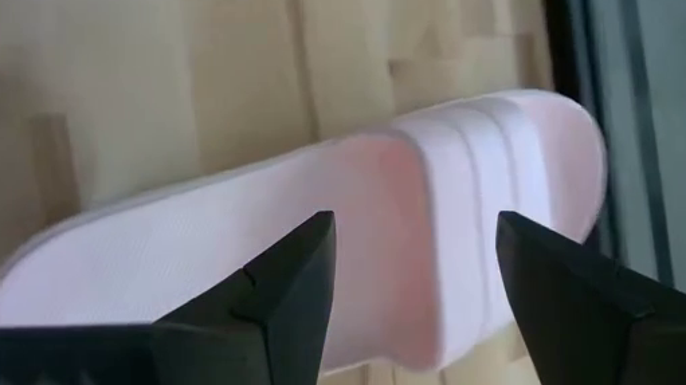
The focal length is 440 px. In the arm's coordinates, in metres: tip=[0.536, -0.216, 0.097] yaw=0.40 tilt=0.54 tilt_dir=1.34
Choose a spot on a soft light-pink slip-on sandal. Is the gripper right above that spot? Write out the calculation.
Soft light-pink slip-on sandal: at (416, 179)
Where the gripper would land: (365, 214)
Offset right in the image ≈ 0.011 m
Offset up in the image ≈ 0.013 m
Image right, in the arm's axes = (cos(yaw), sin(yaw)) = (cos(0.40), sin(0.40)) = (0.921, 0.389)
Image up, in the arm's axes = (-sin(yaw), cos(yaw)) = (-0.389, 0.921)
Move = offset right × image right + offset up × image up = 0.011 × (0.921, 0.389) + 0.013 × (-0.389, 0.921) = (0.005, 0.016) m
Goal = tip + move = (0.536, -0.216) + (0.005, 0.016) = (0.541, -0.200) m
Length of the move = √(0.005² + 0.016²) = 0.017 m
Lined up (within 0.02 m)? 0.017 < 0.02, so yes
